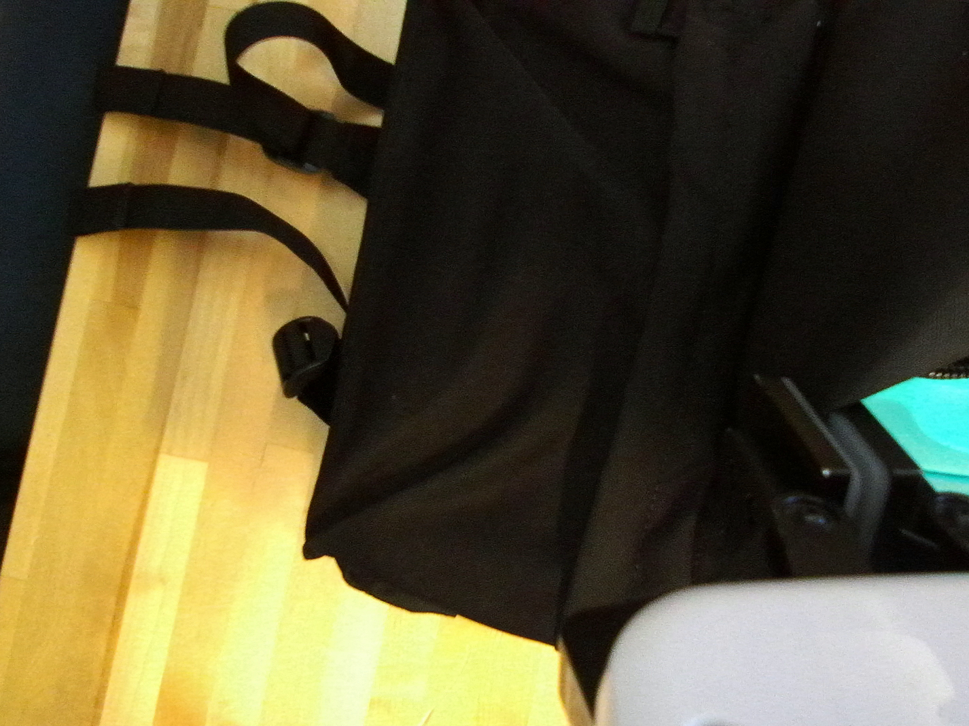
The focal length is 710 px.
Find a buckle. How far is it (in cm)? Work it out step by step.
Position in the image: (306, 357)
Opposite edges: (299, 317), (315, 380)
Span in pixels = √((315 − 299)² + (380 − 317)²) = 65 px
Physical span ≈ 3.0 cm
Depth = focal length × physical span ÷ span in pixels = 710 × 3.0 ÷ 65 = 32.8 cm
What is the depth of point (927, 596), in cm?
7.9
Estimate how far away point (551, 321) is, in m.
0.303
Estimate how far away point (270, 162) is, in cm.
39.1
